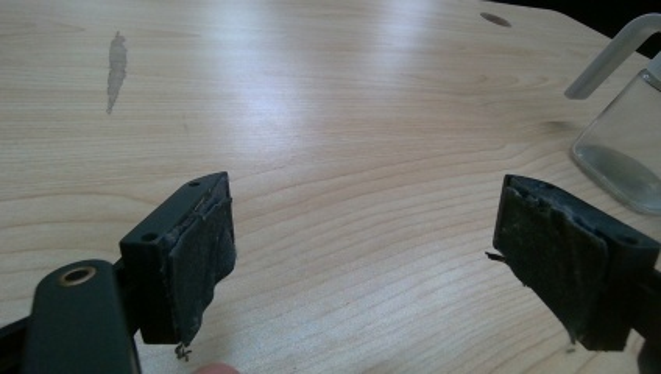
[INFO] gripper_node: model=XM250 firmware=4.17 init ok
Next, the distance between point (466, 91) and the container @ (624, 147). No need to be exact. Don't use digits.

One hundred sixteen millimetres

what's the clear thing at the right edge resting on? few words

the wooden tabletop

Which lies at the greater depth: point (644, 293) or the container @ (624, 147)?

The container @ (624, 147)

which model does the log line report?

The log line reports model XM250.

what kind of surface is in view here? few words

light wood-grain tabletop

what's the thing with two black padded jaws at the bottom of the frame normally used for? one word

Gripping

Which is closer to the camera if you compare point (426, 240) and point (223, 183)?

Point (223, 183)

